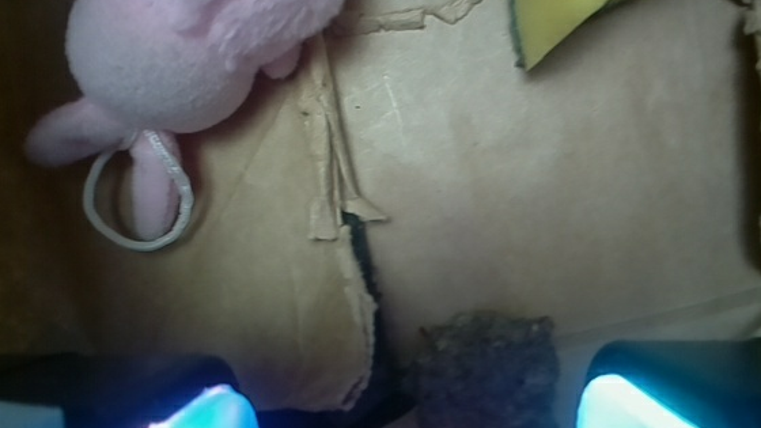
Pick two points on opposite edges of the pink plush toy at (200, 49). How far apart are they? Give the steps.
True span ≈ 4.5 cm
Endpoints: (71, 9), (287, 77)
Apparent span = √((287 − 71)² + (77 − 9)²) = 226 px
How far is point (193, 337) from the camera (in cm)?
12.2
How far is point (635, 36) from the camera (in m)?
0.110
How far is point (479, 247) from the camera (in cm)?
11.8
